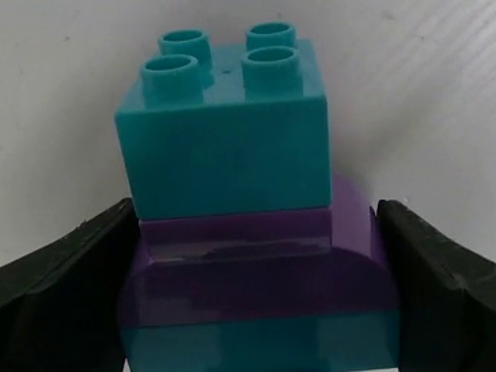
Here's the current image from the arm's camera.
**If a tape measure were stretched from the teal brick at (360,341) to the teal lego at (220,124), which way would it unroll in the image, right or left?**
left

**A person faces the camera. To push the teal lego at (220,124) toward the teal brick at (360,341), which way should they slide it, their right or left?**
left

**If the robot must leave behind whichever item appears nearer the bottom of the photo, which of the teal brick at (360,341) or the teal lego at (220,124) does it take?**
the teal lego

